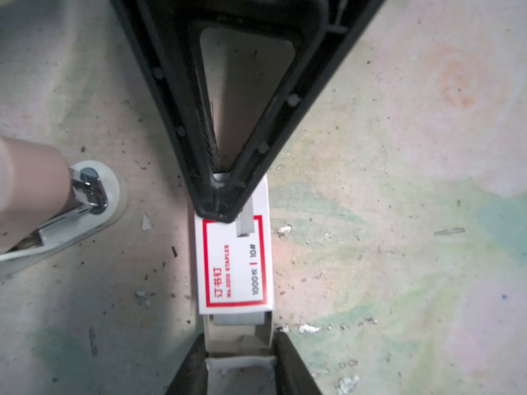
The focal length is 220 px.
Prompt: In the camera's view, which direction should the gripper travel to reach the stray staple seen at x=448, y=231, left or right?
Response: right

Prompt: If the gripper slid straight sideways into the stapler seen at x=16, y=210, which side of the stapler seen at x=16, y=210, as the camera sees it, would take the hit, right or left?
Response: right

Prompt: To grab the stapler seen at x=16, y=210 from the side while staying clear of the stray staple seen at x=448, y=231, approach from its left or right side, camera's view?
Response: left

